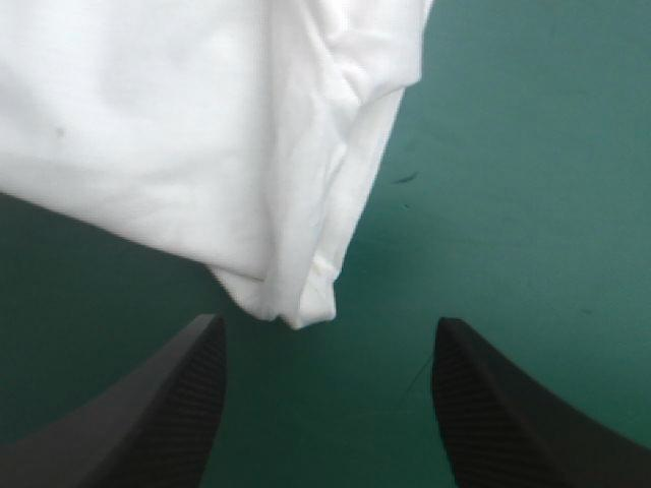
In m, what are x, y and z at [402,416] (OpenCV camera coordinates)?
(0.030, 0.075, 0.193)

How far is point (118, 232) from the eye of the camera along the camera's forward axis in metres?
0.164

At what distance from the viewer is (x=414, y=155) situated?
0.588 feet

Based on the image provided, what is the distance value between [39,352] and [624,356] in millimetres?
217

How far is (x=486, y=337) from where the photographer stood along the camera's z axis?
19.1cm

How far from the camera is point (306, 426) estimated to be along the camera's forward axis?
191mm

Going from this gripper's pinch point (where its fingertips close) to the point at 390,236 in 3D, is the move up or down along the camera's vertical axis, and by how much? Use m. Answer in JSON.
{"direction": "up", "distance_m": 0.026}

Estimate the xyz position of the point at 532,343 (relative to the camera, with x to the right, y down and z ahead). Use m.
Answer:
(0.079, 0.047, 0.192)

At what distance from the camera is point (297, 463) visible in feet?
0.634

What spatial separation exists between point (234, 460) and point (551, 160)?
162 mm

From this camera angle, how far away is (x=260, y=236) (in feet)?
0.548

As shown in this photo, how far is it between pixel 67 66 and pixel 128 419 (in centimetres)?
12.1

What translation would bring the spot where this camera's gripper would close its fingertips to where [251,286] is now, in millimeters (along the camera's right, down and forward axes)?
(-26, -10, 50)

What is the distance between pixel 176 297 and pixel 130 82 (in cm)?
7.5

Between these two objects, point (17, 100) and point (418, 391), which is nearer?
point (17, 100)

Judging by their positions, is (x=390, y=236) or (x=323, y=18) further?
(x=390, y=236)

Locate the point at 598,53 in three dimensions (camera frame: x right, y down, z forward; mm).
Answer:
(96, -59, 178)

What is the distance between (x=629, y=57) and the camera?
0.179 metres

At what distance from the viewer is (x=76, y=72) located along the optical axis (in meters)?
0.156

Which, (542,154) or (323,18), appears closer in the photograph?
(323,18)

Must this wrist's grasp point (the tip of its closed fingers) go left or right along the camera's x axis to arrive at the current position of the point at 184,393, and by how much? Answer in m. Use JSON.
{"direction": "left", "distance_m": 0.027}

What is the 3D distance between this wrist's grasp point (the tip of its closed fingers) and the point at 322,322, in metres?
0.064

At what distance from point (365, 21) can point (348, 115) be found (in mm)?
27

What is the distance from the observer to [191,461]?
0.320 ft

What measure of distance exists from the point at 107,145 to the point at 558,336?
0.569 ft
